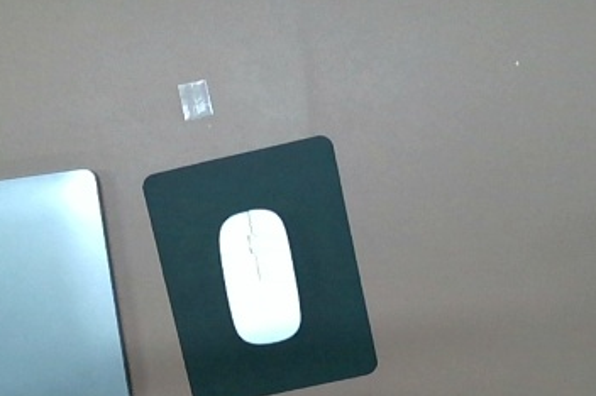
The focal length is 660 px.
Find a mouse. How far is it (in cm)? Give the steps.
Location: (256, 256)
Endpoints: (248, 211), (270, 343)
Size in pixels = √((270 − 248)² + (343 − 211)²) = 134 px
Actual size ≈ 11.4 cm
Depth = focal length × actual size ÷ size in pixels = 660 × 11.4 ÷ 134 = 56.1 cm
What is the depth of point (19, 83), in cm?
54.2
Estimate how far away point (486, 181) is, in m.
0.539
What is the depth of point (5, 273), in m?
0.555
